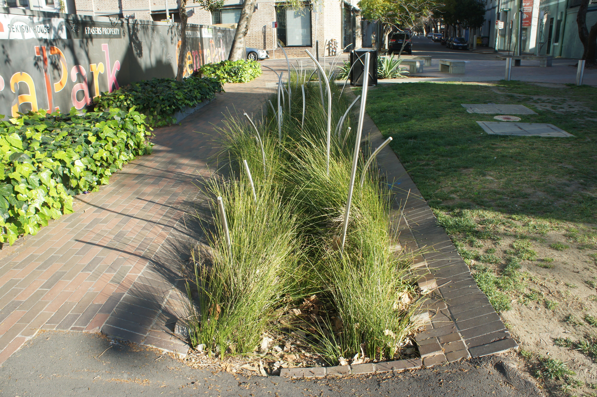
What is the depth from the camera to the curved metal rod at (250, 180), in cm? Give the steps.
Opposite edges: (244, 159), (256, 199)
Real span across the view ≈ 34.7 cm
Span in pixels = √((256 - 244)² + (199 - 159)²) = 42 px
Focal length ≈ 430 px
Depth = focal length · real span / span in pixels = 430 · 34.7 / 42 = 355.3 cm
